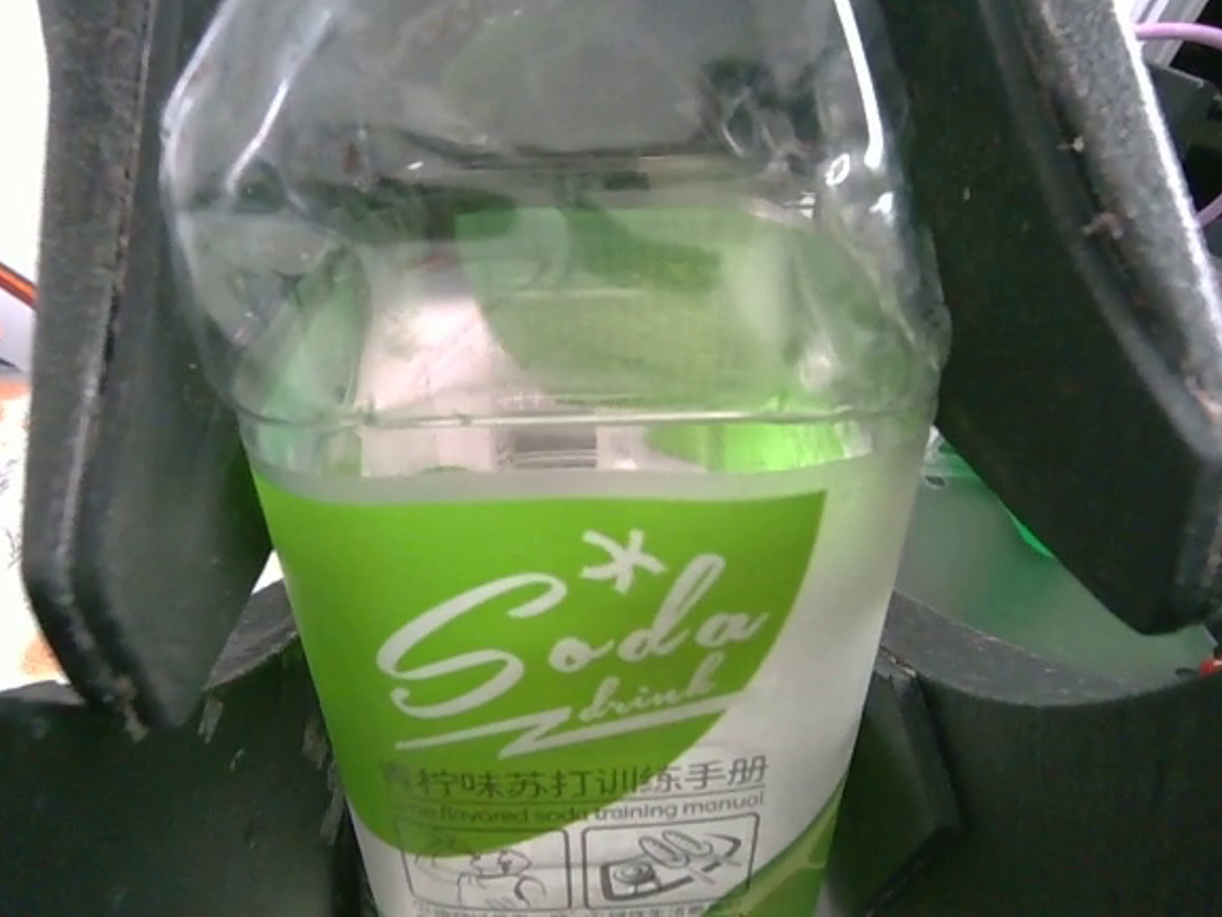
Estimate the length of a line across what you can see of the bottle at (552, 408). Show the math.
Physical size ≈ 5.3 cm
Edge pixels: (238, 408), (932, 408)
Size in the image = 932 − 238 = 694 px
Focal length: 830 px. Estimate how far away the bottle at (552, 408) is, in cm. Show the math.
Distance = focal length × physical size / size in the image = 830 × 5.3 / 694 = 6.3 cm
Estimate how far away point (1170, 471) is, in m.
0.042
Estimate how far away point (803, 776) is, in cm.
7.5
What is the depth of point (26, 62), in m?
0.626
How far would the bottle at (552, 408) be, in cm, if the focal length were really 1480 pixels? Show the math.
Distance = focal length × physical size / size in the image = 1480 × 5.3 / 694 = 11.3 cm
